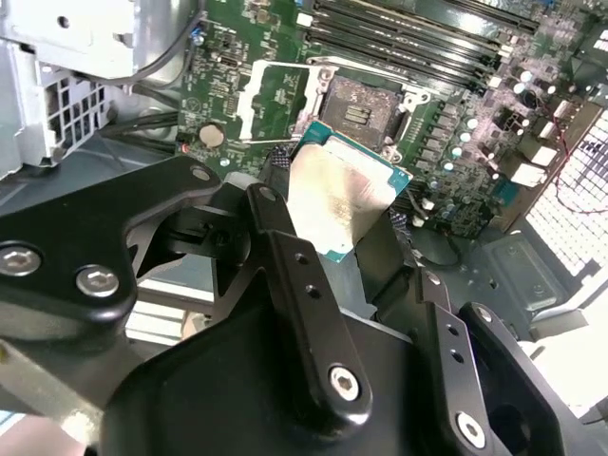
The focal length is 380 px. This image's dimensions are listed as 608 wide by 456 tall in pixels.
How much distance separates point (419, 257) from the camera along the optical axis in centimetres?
33.6

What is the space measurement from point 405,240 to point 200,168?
0.076m

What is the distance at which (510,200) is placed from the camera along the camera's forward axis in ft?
1.128

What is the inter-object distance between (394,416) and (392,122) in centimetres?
27.9

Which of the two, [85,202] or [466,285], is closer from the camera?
[85,202]

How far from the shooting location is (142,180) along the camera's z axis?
0.298 feet

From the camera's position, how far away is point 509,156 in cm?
32.2

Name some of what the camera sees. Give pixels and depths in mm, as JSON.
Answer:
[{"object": "cpu", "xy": [337, 195], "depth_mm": 146}]

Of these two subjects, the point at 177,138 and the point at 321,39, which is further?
the point at 177,138

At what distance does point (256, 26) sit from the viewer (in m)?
0.275

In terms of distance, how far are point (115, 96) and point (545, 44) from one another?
0.347 metres

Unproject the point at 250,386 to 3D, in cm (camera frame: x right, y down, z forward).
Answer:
(-0.9, 2.6, 6.2)

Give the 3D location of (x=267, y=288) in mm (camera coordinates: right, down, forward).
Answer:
(-8, 14, 85)

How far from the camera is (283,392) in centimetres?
6.3

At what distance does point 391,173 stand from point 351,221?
0.083ft

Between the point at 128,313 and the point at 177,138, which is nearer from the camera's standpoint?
the point at 128,313

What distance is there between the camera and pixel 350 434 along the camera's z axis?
6.0 cm

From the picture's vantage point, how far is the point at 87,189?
3.14 inches
